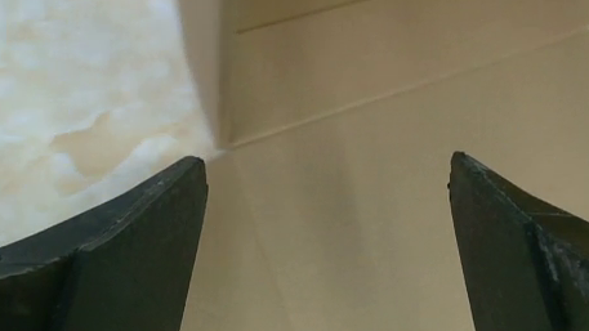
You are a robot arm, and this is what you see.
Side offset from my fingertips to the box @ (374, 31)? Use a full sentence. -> The arm's lateral step to align the jaws with the box @ (374, 31) is 2.8 centimetres to the right.
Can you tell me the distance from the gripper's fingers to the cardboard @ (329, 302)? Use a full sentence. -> Measured at the fingertips, my distance to the cardboard @ (329, 302) is 13.0 centimetres.
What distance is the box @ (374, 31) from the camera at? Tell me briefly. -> Measured from the camera, the box @ (374, 31) is 29.5 centimetres away.
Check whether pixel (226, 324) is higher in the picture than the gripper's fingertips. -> No.
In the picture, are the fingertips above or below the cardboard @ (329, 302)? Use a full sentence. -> In the picture, the fingertips are above the cardboard @ (329, 302).
